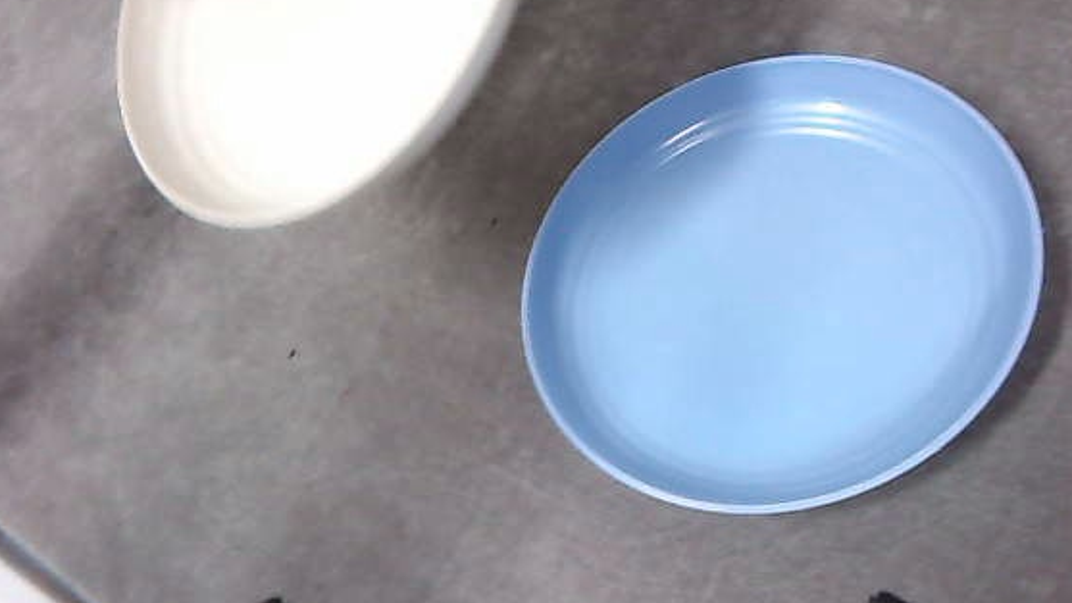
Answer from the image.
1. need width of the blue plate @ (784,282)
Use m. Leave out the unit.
0.199
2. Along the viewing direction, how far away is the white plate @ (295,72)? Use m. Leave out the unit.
0.353
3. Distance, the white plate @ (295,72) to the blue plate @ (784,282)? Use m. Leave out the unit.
0.216
